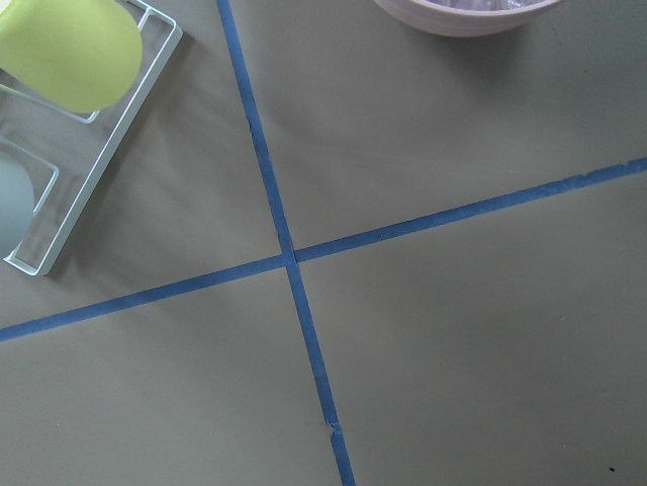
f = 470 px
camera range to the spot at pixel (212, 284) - 36.7 centimeters
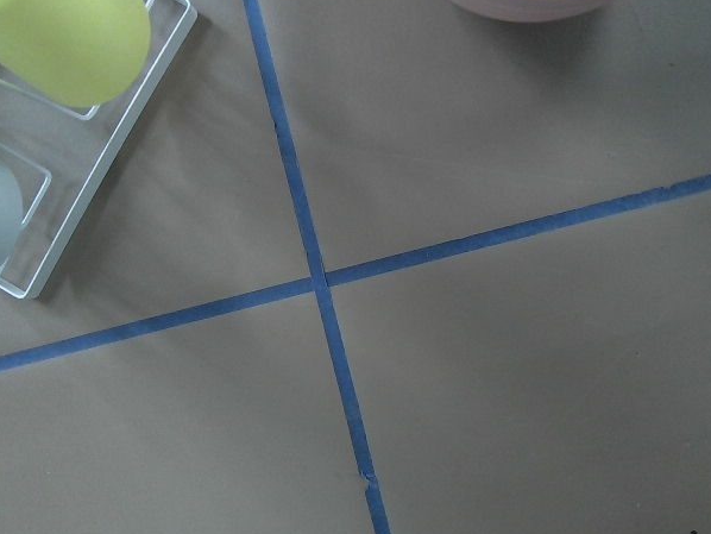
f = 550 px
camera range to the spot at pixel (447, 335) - 36.1 centimeters
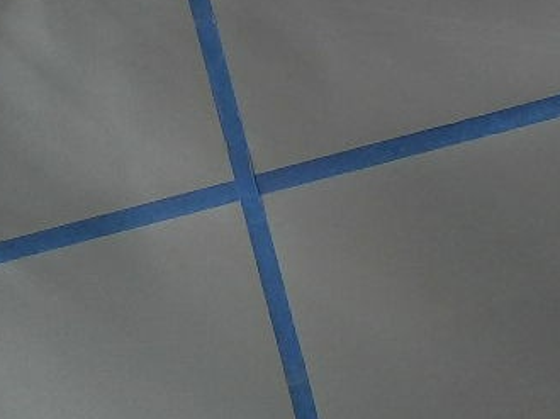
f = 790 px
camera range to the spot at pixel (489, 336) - 35.8 centimeters
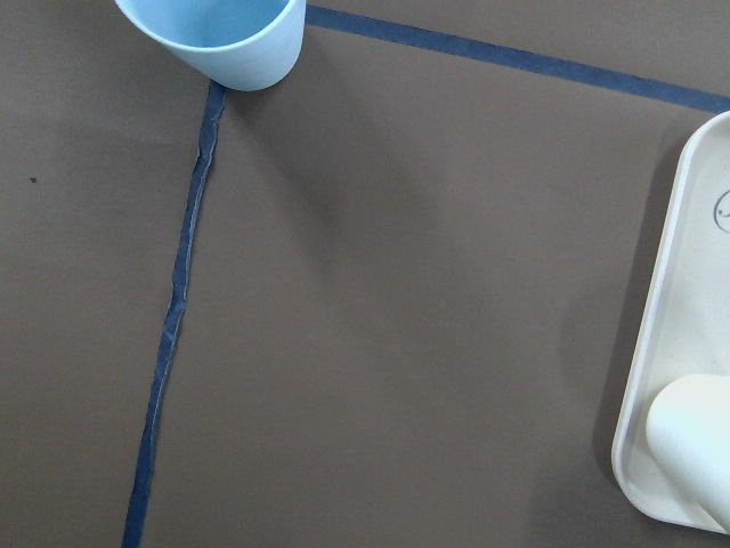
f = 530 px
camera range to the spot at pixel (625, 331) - 28.8 centimeters
